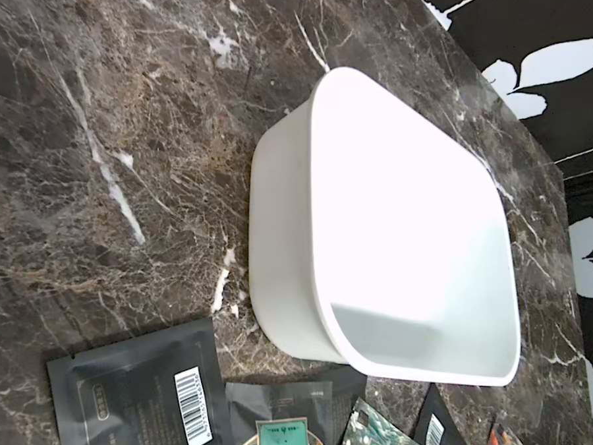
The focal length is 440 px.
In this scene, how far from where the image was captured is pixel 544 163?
30.84 inches

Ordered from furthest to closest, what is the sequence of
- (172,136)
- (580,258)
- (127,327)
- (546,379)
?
(580,258) → (546,379) → (172,136) → (127,327)

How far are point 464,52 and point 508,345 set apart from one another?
1.278 ft

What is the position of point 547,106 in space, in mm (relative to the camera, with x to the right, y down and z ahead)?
(347, -150, 717)

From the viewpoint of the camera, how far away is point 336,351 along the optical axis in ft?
0.72

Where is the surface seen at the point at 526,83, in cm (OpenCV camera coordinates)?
(30.3, -17.4, 68.4)

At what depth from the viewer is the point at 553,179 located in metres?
0.80

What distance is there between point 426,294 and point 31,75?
0.33 m

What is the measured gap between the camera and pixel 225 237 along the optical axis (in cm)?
25.7

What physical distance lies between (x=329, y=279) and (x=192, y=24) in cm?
17.8

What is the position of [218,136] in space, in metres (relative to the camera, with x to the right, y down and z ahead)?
(-0.050, -0.048, 0.270)

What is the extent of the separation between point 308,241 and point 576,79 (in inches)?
24.06

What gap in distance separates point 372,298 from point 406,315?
0.04 m

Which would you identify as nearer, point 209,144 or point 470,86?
point 209,144

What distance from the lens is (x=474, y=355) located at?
1.182 feet

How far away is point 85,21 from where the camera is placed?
220 mm

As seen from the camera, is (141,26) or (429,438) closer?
(141,26)

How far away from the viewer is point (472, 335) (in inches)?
14.72

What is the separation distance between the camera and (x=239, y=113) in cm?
28.9

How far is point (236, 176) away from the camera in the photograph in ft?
0.90

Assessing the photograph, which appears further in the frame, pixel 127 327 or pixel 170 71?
pixel 170 71

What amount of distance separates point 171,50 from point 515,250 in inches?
19.87

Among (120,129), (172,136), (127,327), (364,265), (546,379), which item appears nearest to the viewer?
(127,327)
